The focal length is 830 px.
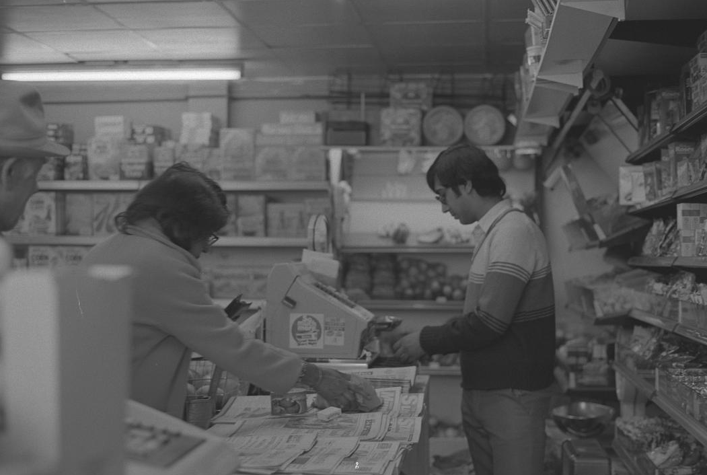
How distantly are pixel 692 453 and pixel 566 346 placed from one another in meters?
2.19

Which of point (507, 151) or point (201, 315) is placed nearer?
point (201, 315)

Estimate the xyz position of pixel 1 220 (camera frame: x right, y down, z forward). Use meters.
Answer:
(-0.69, -0.03, 1.63)

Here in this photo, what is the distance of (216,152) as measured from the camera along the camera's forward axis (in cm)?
687

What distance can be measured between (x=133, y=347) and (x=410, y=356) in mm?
1432

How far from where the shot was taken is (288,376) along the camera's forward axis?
7.86 ft

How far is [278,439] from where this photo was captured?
8.15ft

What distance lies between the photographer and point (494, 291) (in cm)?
299

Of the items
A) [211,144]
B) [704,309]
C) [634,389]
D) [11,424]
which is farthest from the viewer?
[211,144]

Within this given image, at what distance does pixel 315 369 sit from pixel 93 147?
16.2 ft

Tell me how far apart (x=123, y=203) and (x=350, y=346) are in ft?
12.8

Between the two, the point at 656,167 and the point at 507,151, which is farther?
the point at 507,151

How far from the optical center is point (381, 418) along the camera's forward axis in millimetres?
2767

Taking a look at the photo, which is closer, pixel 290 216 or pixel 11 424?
pixel 11 424

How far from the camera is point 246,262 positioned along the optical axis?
6940mm

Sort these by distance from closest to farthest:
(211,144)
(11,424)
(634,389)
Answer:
(11,424) < (634,389) < (211,144)

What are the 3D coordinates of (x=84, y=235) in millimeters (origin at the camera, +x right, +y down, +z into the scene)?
(-2229, -14, 6889)

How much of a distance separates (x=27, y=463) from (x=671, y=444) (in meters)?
3.54

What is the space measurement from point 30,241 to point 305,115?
2513 millimetres

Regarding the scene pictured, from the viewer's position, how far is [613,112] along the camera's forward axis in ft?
18.3

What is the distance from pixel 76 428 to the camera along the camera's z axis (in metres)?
1.13

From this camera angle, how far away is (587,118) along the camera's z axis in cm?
603

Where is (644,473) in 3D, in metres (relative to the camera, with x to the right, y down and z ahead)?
(1.44, 1.17, 4.11)
